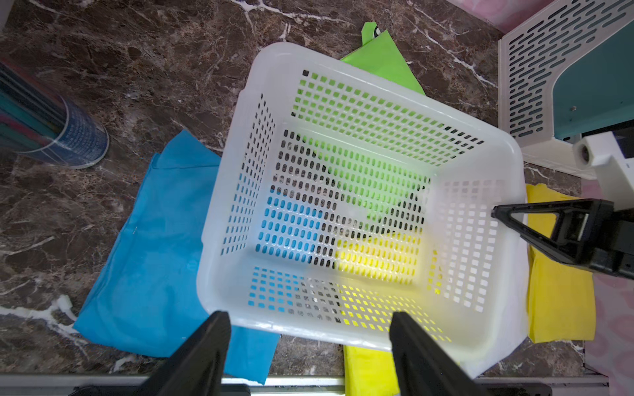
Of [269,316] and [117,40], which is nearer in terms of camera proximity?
[269,316]

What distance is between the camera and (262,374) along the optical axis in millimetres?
291

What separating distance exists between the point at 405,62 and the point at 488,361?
53.7cm

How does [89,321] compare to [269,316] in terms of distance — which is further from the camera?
[89,321]

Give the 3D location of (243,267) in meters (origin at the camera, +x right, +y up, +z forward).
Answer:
(-0.077, -0.076, 0.255)

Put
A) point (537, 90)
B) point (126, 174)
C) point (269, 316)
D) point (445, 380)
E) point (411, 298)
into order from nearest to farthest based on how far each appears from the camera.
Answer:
1. point (445, 380)
2. point (269, 316)
3. point (126, 174)
4. point (411, 298)
5. point (537, 90)

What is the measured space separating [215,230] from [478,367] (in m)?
0.522

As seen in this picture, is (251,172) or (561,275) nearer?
(251,172)

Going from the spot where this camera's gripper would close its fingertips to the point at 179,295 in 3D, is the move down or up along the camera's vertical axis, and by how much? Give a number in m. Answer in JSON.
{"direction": "down", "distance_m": 0.061}

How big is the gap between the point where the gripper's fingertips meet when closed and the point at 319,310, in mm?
153

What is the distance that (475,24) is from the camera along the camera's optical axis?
50.8 cm

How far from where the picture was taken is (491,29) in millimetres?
521

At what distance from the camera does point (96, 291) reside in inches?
9.90

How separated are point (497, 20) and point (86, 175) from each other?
84.6cm

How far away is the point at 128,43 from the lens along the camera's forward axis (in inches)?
11.93

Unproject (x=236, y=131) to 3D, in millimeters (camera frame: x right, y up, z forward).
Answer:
(-65, 54, 196)

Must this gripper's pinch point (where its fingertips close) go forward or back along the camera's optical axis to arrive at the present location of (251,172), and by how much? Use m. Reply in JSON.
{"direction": "forward", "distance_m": 0.148}

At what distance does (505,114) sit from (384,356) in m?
0.516

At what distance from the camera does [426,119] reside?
267 mm

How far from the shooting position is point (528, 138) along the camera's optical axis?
0.428 metres

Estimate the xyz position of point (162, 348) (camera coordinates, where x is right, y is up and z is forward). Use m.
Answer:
(-0.175, -0.168, 0.262)

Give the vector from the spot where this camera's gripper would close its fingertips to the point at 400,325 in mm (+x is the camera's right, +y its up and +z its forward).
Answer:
(36, 2, -6)

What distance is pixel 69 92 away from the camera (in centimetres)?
27.9

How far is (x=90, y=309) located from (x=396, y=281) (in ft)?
1.290

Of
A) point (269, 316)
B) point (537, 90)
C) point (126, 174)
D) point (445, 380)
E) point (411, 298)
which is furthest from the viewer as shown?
point (537, 90)

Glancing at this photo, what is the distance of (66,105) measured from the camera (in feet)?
0.715

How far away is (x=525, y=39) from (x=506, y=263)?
47.3 cm
